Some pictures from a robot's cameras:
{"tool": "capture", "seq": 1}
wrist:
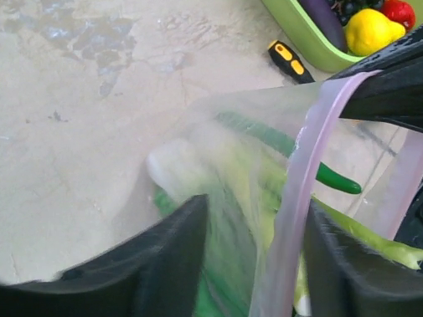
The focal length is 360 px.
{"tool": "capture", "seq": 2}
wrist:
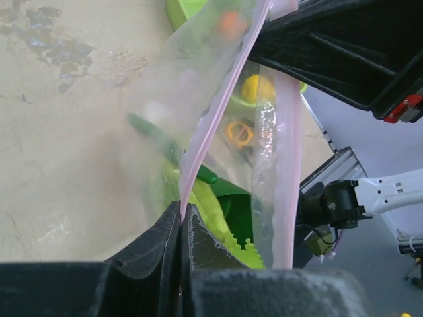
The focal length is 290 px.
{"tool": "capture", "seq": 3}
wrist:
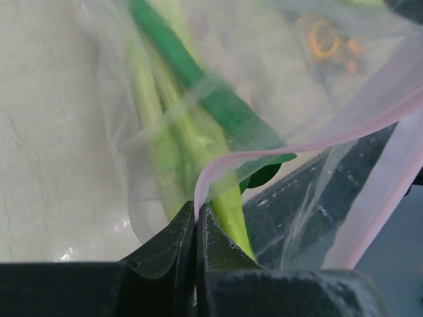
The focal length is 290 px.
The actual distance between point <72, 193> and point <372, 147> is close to 48.4 cm.
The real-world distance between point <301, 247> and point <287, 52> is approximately 30.0 cm.
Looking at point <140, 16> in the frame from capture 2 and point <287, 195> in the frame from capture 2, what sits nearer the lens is point <287, 195> in the frame from capture 2.
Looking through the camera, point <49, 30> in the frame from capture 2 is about 47.7 cm away.
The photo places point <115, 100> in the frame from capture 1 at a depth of 45.5 cm.
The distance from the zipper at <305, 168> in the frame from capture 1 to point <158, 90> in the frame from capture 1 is 37.0 cm.
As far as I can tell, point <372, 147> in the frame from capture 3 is 50.5 cm from the camera.
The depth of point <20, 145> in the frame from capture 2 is 39.7 cm.
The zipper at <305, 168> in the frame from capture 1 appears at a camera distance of 12.5 cm.
